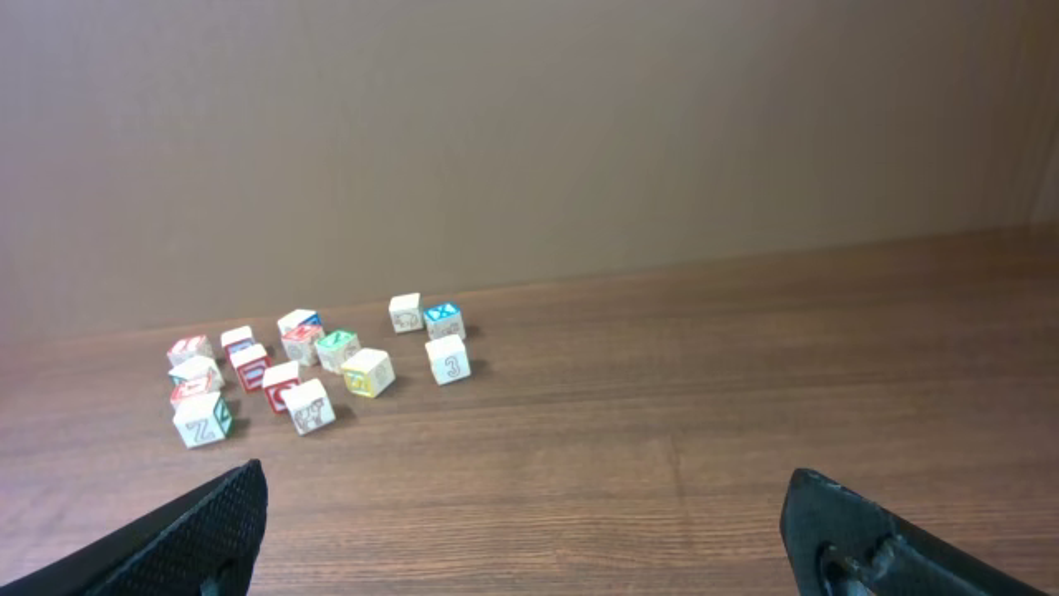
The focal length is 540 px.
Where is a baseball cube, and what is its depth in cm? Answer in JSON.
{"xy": [366, 370], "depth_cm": 45.9}
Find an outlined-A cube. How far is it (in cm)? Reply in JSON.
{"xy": [252, 361], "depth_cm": 50.0}
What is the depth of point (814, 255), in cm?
60.2
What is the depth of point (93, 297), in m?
0.673
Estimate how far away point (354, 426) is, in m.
0.435
